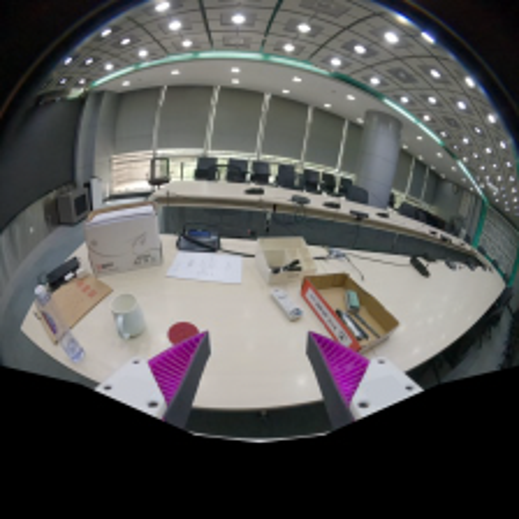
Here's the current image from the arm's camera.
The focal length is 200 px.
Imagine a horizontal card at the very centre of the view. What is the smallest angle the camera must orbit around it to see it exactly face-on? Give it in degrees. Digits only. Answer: 60
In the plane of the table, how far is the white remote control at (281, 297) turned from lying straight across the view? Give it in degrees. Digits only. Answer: 64
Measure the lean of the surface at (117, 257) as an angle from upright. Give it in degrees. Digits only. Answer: 1
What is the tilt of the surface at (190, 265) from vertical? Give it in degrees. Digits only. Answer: 90
